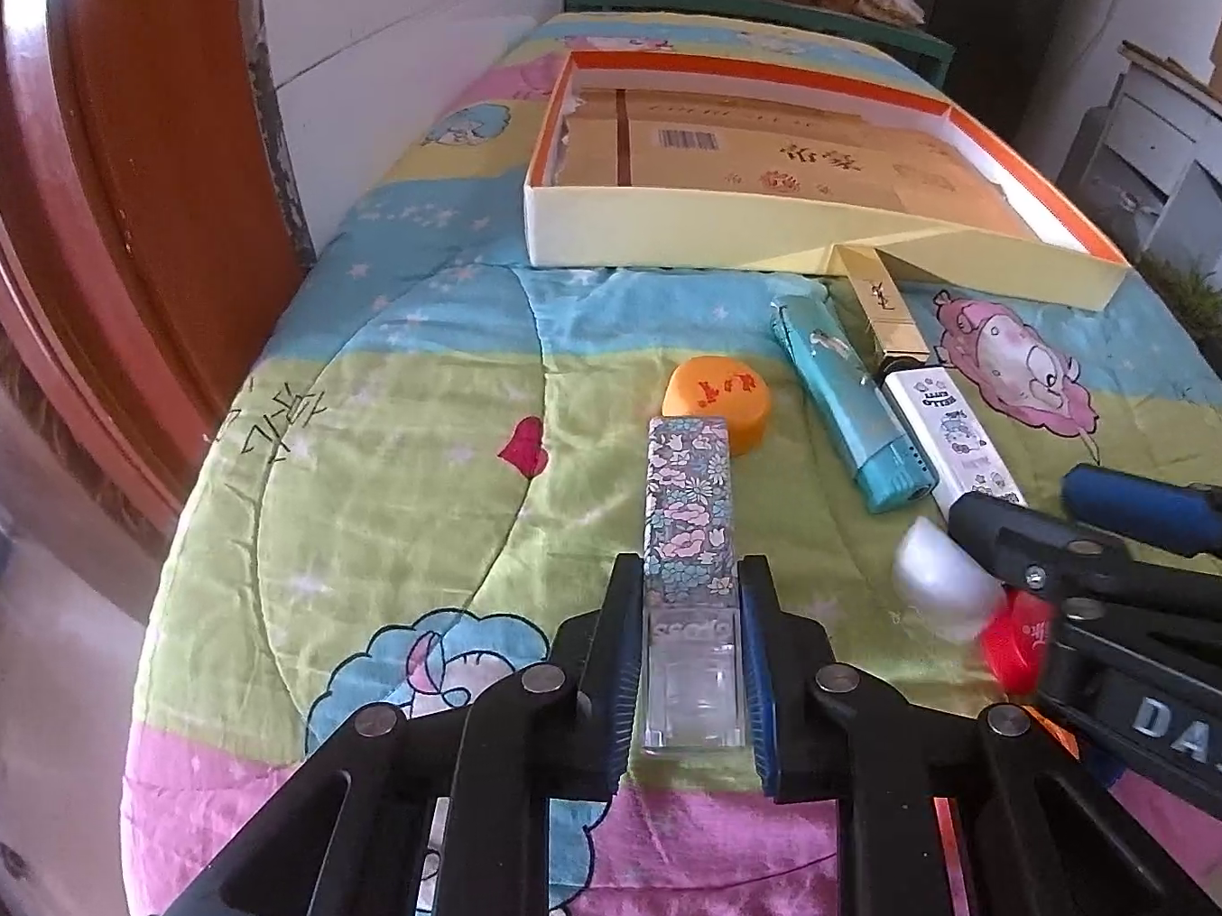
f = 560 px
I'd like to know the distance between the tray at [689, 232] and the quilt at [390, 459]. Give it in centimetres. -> 12.8 cm.
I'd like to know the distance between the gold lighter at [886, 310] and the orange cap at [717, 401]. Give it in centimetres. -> 7.5 cm.
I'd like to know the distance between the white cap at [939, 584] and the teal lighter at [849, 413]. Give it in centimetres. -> 5.7 cm.
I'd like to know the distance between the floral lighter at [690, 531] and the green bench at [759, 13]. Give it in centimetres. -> 112.0 cm.
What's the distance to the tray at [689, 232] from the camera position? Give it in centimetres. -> 19.4 cm.
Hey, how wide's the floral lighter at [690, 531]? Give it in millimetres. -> 19 mm.
